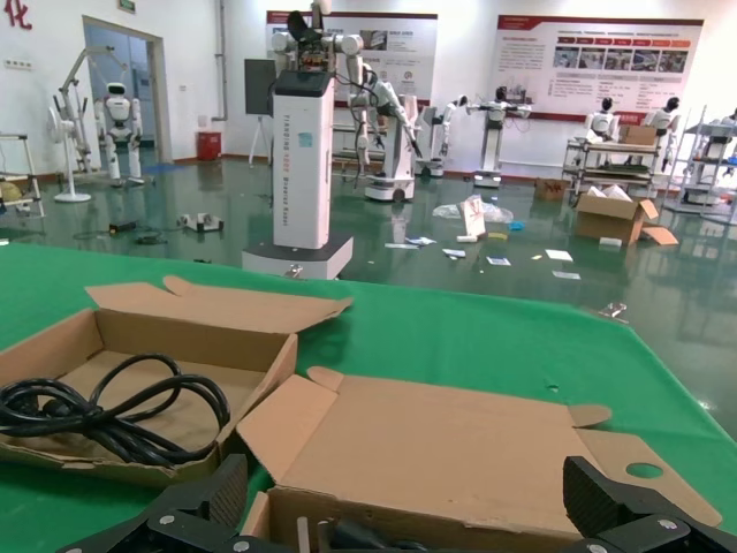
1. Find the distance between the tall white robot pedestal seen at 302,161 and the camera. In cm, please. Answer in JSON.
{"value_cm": 250.1}
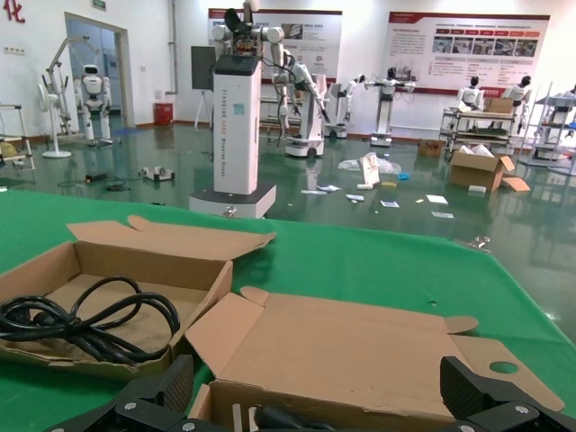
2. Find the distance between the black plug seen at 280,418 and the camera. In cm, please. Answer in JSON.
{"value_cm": 25.5}
